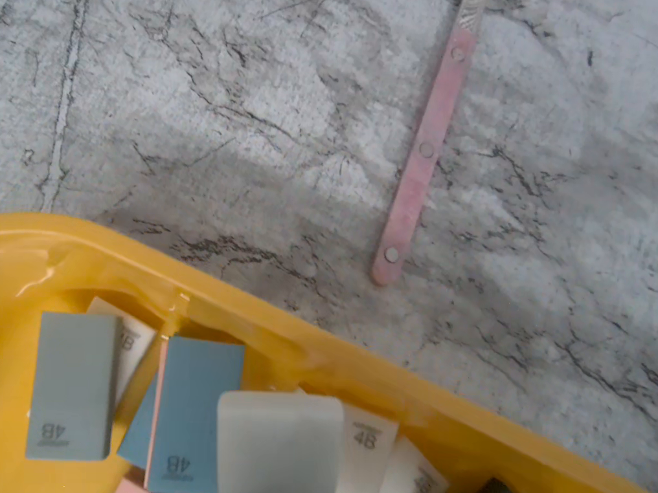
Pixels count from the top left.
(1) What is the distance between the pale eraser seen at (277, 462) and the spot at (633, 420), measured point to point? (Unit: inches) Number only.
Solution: 7.4
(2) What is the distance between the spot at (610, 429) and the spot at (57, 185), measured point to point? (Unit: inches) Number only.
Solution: 9.9
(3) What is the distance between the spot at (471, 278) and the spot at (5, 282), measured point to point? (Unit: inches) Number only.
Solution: 7.0
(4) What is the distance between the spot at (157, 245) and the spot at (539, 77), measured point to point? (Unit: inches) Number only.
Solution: 7.7
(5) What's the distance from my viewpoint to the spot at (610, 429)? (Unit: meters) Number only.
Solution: 0.196
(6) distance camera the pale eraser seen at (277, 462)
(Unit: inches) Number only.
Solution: 3.1
